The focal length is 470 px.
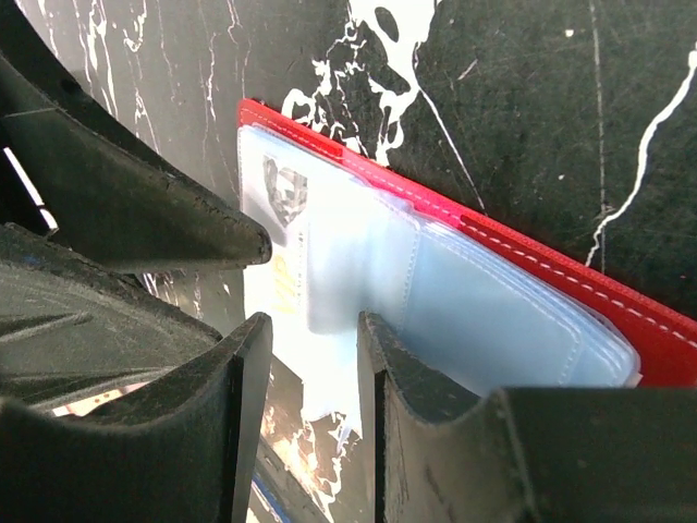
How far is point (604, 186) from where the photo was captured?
0.287 feet

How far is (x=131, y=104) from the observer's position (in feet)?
0.881

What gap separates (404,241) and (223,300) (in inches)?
6.33

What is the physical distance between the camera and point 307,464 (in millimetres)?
246

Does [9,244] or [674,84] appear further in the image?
[9,244]

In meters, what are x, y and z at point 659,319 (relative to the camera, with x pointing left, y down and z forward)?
(-0.056, 0.011, 0.086)

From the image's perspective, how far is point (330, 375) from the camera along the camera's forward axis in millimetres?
174

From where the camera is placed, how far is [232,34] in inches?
6.43

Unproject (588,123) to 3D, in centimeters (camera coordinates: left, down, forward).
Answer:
(-4.3, -2.5, 8.6)

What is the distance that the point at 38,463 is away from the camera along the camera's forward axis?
0.039m

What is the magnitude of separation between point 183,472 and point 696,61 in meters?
0.096

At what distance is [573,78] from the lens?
8.5 cm

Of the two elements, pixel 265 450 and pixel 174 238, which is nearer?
pixel 174 238

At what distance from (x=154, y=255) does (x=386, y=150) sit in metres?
0.089

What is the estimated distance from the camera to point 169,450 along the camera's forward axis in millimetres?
61

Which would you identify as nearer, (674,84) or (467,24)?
(674,84)

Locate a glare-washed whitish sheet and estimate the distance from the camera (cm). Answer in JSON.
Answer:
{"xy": [308, 376], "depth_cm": 18.3}
